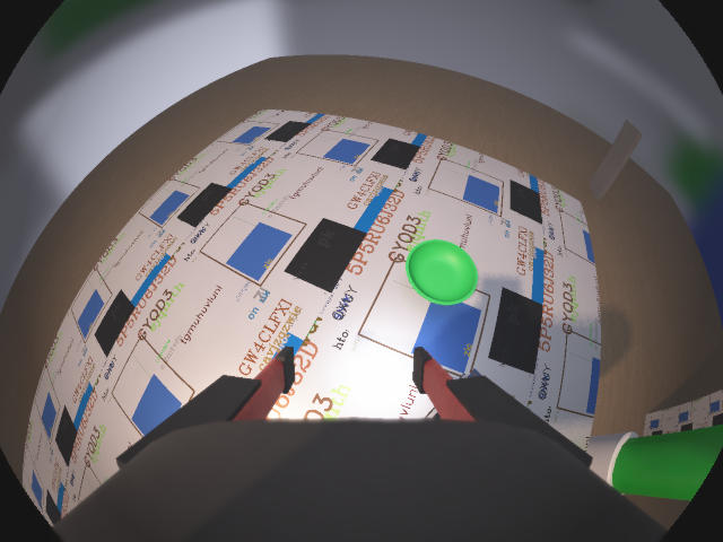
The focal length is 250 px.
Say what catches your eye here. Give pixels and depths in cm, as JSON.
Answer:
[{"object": "bowl", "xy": [441, 272], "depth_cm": 26.7}]

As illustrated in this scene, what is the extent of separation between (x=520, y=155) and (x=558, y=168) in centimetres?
40.9

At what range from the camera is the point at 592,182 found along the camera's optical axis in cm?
141.4

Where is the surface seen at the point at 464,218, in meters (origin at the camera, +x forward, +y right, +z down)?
(0.316, 0.141, -0.072)

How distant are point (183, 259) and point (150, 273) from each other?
6.3cm

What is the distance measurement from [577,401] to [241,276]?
0.422m

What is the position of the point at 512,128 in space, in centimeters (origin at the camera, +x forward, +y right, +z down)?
(183.7, 146.0, -138.3)

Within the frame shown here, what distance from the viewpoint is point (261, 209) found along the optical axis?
32.4 centimetres

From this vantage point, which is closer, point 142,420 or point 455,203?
point 142,420

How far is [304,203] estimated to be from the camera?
328 mm

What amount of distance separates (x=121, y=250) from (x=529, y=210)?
0.694 m

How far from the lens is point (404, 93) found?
211.8 cm

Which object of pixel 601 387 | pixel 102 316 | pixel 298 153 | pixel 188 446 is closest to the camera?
pixel 188 446

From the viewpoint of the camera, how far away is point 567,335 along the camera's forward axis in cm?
22.5

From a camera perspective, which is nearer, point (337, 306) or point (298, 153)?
point (337, 306)

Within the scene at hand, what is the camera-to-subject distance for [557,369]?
0.673 ft

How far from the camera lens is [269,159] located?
391mm

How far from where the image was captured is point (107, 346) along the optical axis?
0.680 ft
